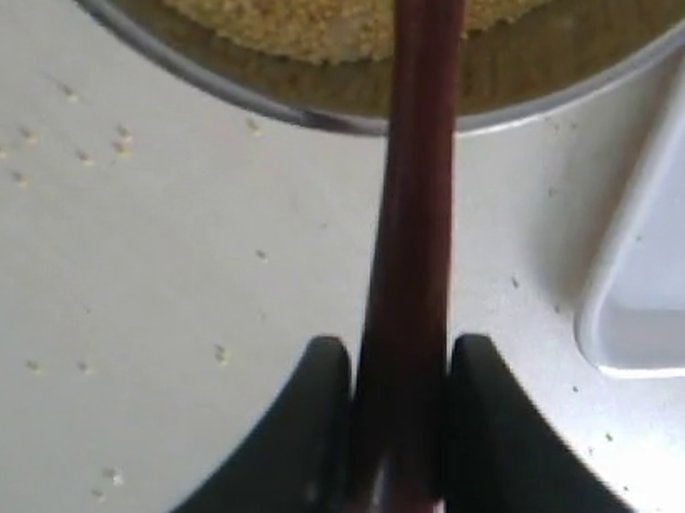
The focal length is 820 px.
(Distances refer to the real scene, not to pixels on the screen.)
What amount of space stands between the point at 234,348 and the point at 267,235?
3.5cm

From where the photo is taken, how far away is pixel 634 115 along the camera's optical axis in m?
0.22

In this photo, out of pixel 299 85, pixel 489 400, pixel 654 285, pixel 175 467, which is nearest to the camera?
pixel 489 400

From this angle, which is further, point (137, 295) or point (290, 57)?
point (137, 295)

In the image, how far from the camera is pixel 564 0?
5.53 inches

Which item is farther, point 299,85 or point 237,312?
point 237,312

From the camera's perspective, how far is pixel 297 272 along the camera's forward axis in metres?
0.21

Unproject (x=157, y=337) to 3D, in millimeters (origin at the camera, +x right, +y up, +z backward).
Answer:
(-46, -20, -212)

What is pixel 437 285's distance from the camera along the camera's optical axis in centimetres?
10.7

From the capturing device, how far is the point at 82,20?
16.3 centimetres

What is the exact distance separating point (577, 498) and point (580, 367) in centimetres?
20.6

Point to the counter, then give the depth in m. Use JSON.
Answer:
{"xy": [75, 315], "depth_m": 0.201}

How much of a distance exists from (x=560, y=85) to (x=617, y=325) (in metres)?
0.15

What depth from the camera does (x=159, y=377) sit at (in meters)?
0.22

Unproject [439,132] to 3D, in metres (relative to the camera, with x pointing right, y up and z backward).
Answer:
(0.012, 0.016, -0.105)

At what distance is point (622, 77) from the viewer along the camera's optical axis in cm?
12.9

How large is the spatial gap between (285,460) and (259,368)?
0.476 feet

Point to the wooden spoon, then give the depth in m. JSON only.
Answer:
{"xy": [422, 147], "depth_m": 0.104}

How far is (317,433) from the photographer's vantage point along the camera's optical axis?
3.56 inches
